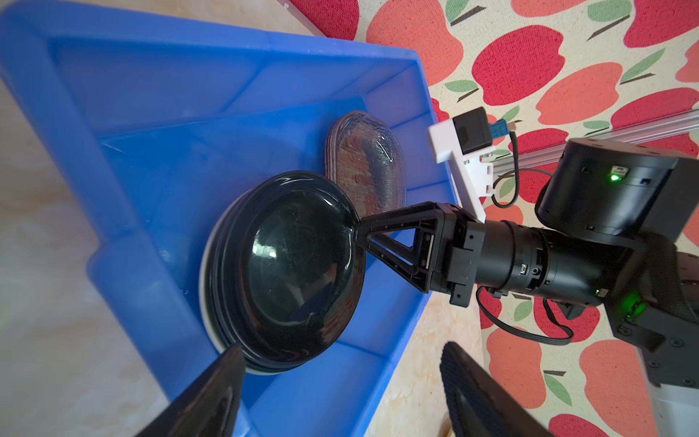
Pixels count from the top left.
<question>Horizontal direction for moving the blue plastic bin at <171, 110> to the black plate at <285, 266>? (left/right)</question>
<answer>Right.</answer>
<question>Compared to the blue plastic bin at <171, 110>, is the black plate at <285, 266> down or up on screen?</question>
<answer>Down.</answer>
